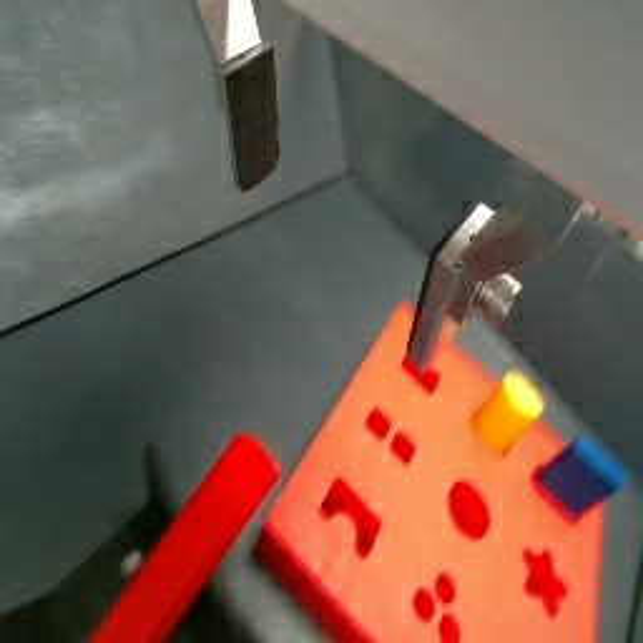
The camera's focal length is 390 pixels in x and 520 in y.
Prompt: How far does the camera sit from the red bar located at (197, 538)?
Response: Around 7.9 inches

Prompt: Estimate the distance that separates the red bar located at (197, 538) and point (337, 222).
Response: Around 15.6 inches

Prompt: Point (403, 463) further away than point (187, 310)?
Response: No

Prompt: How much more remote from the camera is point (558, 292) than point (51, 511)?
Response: Around 7.1 inches

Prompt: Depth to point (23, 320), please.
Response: Around 13.1 inches

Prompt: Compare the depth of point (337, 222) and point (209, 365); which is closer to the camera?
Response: Point (209, 365)

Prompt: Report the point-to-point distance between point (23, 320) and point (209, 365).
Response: Around 6.2 inches

